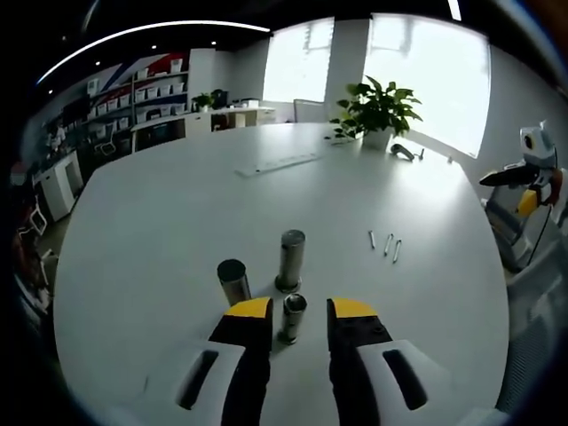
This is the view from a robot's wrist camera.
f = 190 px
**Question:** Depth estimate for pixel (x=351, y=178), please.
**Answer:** The depth is 431 mm.

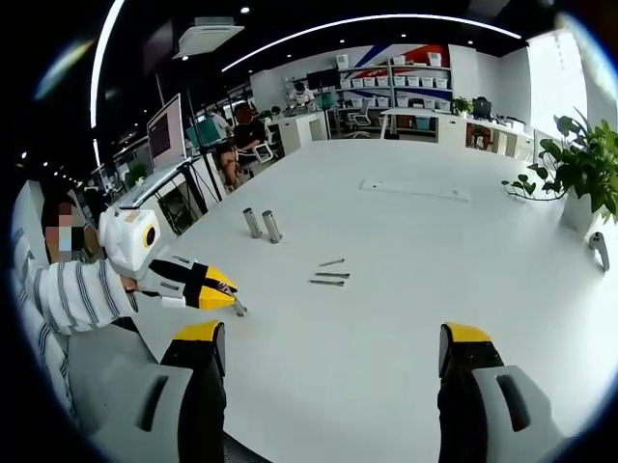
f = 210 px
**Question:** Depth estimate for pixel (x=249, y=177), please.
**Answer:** The depth is 2465 mm.

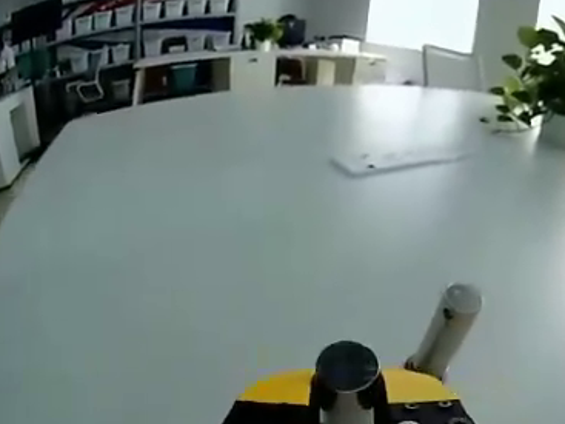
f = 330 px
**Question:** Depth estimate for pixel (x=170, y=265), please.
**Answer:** The depth is 247 mm.

